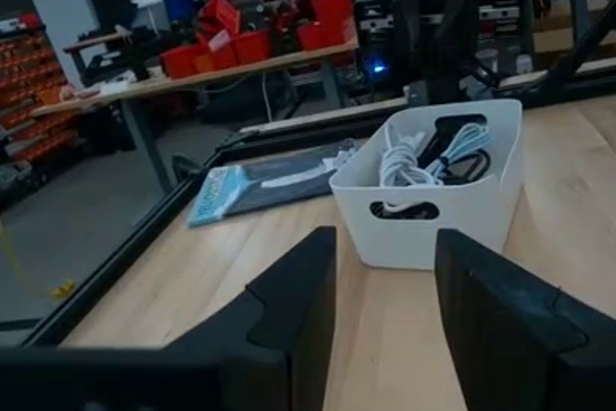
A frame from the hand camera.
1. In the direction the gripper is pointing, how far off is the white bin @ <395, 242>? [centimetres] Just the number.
26.9
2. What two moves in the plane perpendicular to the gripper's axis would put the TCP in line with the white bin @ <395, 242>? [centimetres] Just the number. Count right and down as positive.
(2.7, 14.1)
